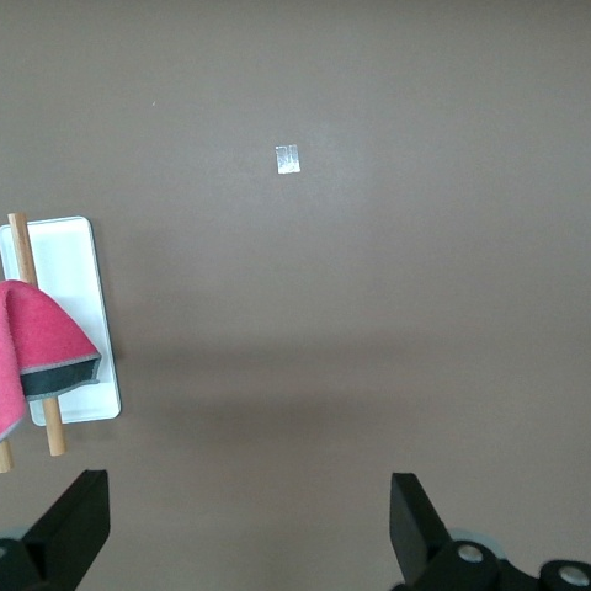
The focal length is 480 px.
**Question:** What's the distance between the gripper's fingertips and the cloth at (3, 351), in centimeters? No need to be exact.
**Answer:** 35 cm

